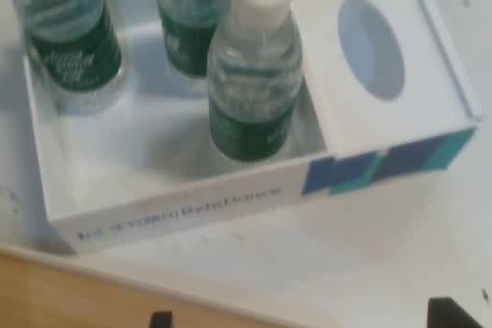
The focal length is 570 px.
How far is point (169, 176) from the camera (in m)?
0.461
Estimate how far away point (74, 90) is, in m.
0.446
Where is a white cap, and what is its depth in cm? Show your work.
Pixel: (257, 14)
Edges: (236, 15), (288, 15)
Apparent size = 288 - 236 = 52 px
Real size ≈ 2.8 cm
Distance = focal length · real size / apparent size = 570 · 2.8 / 52 = 30.7 cm
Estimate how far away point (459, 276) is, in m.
0.423
